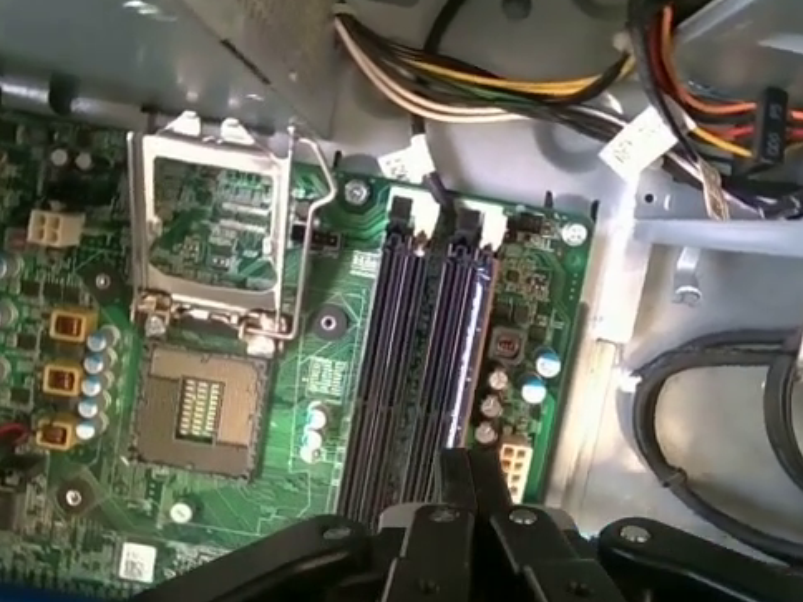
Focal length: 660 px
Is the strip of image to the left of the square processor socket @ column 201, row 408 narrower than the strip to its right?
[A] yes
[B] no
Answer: [A] yes
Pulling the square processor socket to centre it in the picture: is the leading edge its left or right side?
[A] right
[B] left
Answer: [A] right
